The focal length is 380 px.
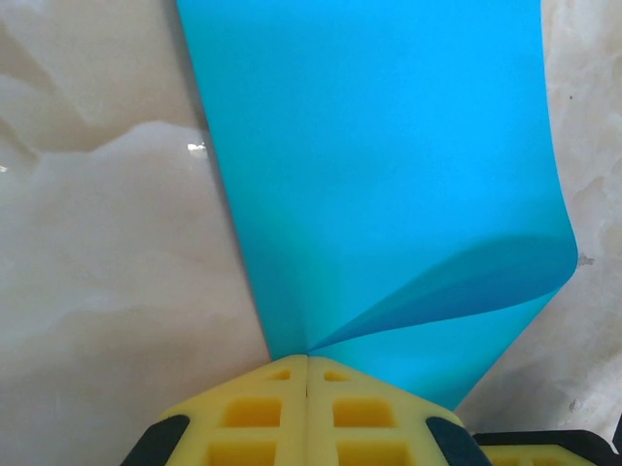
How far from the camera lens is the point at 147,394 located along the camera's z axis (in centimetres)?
7.8

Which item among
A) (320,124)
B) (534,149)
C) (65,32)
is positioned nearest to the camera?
(65,32)

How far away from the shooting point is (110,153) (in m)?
0.065

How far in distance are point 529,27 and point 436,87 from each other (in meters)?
0.036

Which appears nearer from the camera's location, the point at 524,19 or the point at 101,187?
the point at 101,187

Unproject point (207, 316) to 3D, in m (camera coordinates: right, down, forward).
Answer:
(-0.020, 0.017, 0.080)

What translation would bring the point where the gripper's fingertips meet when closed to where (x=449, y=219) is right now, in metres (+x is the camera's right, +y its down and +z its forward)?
(0.038, -0.039, 0.010)

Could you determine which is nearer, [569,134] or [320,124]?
[320,124]

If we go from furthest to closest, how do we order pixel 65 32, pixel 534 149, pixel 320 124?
1. pixel 534 149
2. pixel 320 124
3. pixel 65 32

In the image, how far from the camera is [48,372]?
0.069 m

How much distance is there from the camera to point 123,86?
0.209 feet

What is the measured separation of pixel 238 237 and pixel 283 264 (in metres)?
0.012

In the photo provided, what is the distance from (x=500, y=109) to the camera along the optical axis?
0.337 ft

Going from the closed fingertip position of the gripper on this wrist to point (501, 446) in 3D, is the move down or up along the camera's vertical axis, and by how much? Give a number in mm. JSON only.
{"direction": "down", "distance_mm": 24}

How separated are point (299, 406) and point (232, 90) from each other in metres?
0.059

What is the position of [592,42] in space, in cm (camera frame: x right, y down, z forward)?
(8.8, -5.9, 11.5)

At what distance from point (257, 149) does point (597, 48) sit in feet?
0.379

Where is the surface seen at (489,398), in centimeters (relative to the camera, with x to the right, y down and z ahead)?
(6.6, 5.8, 13.4)

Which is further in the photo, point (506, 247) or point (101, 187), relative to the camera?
point (506, 247)

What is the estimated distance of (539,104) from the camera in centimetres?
11.0

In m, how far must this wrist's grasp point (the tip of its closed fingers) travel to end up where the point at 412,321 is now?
0.033

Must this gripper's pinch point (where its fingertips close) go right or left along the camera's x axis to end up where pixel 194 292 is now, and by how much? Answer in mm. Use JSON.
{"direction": "left", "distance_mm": 23}

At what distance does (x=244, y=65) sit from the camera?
71 mm

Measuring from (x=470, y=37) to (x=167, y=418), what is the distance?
0.106m

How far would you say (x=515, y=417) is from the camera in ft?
0.478

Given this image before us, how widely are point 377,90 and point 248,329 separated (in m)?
0.060

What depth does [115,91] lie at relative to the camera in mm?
63
